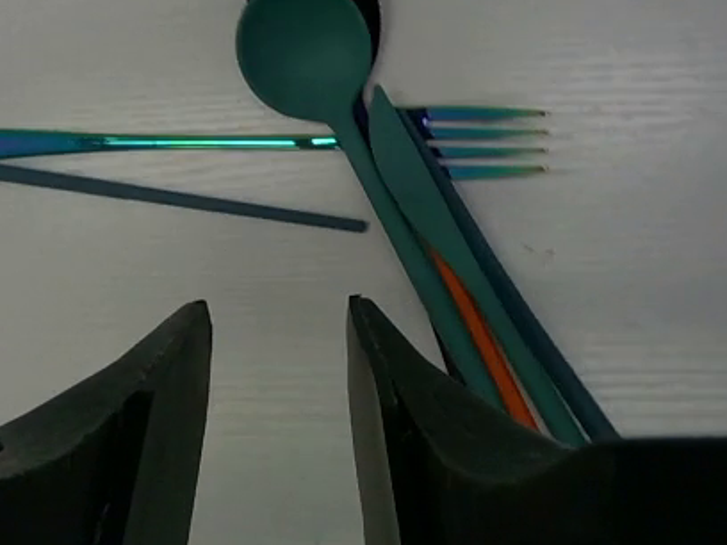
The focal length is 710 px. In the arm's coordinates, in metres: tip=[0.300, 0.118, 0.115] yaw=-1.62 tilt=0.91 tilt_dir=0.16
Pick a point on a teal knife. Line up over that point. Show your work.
Teal knife: pixel (442, 239)
Going straight down, the gripper lands at: (355, 284)
Offset right in the picture ≈ 0.028 m
Offset up in the picture ≈ 0.014 m
Picture right, in the arm's axes = (cos(yaw), sin(yaw)) = (cos(-1.62), sin(-1.62)) = (-0.049, -0.999)
Picture up, in the arm's axes = (-sin(yaw), cos(yaw)) = (0.999, -0.049)
Move = offset right × picture right + offset up × picture up = 0.028 × (-0.049, -0.999) + 0.014 × (0.999, -0.049) = (0.013, -0.029) m
Target = tip + move = (0.300, 0.118) + (0.013, -0.029) = (0.313, 0.089) m
Length of the move = √(0.013² + (-0.029)²) = 0.032 m
Lined up already (within 0.02 m)? 0.032 ≥ 0.02, so no
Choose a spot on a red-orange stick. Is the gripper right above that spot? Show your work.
Red-orange stick: pixel (478, 335)
Going straight down, the gripper lands at: (355, 284)
Offset right in the picture ≈ 0.039 m
Offset up in the picture ≈ -0.015 m
Picture right, in the arm's axes = (cos(yaw), sin(yaw)) = (cos(-1.62), sin(-1.62)) = (-0.049, -0.999)
Picture up, in the arm's axes = (-sin(yaw), cos(yaw)) = (0.999, -0.049)
Move = offset right × picture right + offset up × picture up = 0.039 × (-0.049, -0.999) + (-0.015) × (0.999, -0.049) = (-0.017, -0.038) m
Target = tip + move = (0.300, 0.118) + (-0.017, -0.038) = (0.283, 0.080) m
Length of the move = √((-0.017)² + (-0.038)²) = 0.042 m
Lined up (within 0.02 m)? 0.042 ≥ 0.02, so no
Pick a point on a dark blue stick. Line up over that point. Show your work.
Dark blue stick: pixel (123, 189)
Going straight down, the gripper lands at: (355, 284)
Offset right in the picture ≈ -0.083 m
Offset up in the picture ≈ 0.033 m
Picture right, in the arm's axes = (cos(yaw), sin(yaw)) = (cos(-1.62), sin(-1.62)) = (-0.049, -0.999)
Picture up, in the arm's axes = (-sin(yaw), cos(yaw)) = (0.999, -0.049)
Move = offset right × picture right + offset up × picture up = -0.083 × (-0.049, -0.999) + 0.033 × (0.999, -0.049) = (0.037, 0.081) m
Target = tip + move = (0.300, 0.118) + (0.037, 0.081) = (0.337, 0.199) m
Length of the move = √(0.037² + 0.081²) = 0.089 m
Lined up already (within 0.02 m)? 0.089 ≥ 0.02, so no
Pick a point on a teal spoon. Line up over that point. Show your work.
Teal spoon: pixel (303, 50)
Going straight down, the gripper lands at: (355, 284)
Offset right in the picture ≈ -0.013 m
Offset up in the picture ≈ 0.074 m
Picture right, in the arm's axes = (cos(yaw), sin(yaw)) = (cos(-1.62), sin(-1.62)) = (-0.049, -0.999)
Picture up, in the arm's axes = (-sin(yaw), cos(yaw)) = (0.999, -0.049)
Move = offset right × picture right + offset up × picture up = -0.013 × (-0.049, -0.999) + 0.074 × (0.999, -0.049) = (0.075, 0.009) m
Target = tip + move = (0.300, 0.118) + (0.075, 0.009) = (0.375, 0.127) m
Length of the move = √(0.075² + 0.009²) = 0.076 m
Lined up already (within 0.02 m)? 0.076 ≥ 0.02, so no
